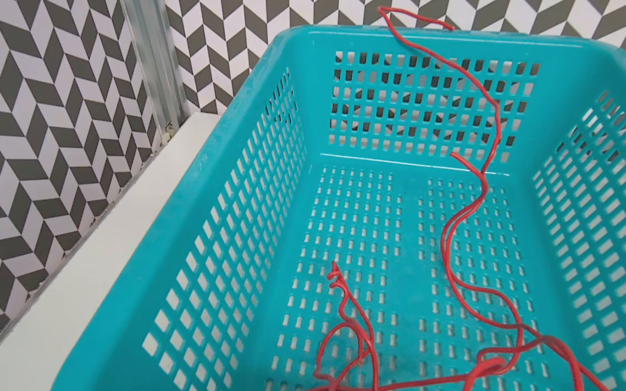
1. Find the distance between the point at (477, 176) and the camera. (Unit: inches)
15 in, roughly.
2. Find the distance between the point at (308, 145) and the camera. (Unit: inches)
16 in, roughly.
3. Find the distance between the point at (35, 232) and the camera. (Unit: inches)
14 in, roughly.
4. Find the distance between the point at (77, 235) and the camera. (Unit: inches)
16 in, roughly.
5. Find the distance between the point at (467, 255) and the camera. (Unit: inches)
12 in, roughly.
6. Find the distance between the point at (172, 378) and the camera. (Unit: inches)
6 in, roughly.
